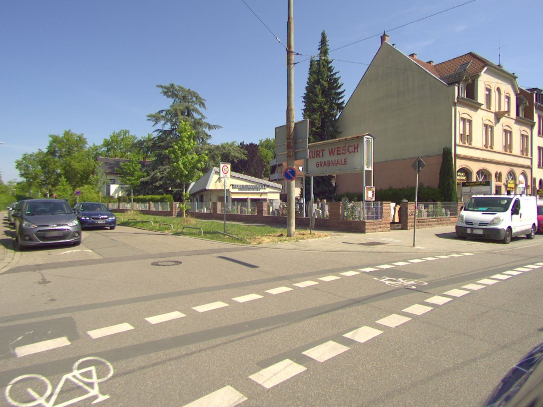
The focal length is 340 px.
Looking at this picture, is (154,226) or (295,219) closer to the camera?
(154,226)

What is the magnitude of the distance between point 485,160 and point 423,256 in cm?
2544

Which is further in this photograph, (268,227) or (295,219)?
(295,219)

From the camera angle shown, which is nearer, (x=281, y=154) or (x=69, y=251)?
(x=69, y=251)

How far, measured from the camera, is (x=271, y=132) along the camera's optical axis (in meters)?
14.0

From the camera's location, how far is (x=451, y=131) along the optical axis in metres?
27.3

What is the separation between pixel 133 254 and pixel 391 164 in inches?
1056

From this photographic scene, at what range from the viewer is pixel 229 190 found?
29640 mm

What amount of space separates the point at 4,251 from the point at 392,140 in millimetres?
29275

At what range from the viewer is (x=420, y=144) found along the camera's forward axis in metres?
28.8

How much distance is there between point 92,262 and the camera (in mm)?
7773

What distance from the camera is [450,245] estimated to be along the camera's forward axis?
12.2 meters

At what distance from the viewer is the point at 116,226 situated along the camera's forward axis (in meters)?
19.7

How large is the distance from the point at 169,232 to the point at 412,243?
10000mm

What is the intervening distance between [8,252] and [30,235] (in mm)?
653

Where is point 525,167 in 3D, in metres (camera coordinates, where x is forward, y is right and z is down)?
(35.00, 25.21, -3.44)

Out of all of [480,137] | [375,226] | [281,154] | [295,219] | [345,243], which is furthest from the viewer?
[281,154]

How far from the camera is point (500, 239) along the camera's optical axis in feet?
45.0

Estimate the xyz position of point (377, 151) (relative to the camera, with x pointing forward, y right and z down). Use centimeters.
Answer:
(3222, 990, -471)

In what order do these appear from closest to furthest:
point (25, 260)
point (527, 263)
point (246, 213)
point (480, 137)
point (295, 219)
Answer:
point (25, 260), point (527, 263), point (295, 219), point (246, 213), point (480, 137)

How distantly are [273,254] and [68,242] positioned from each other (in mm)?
7119

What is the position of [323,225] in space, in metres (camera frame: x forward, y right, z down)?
(16.78, 2.55, 1.03)

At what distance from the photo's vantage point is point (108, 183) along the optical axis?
2531 inches
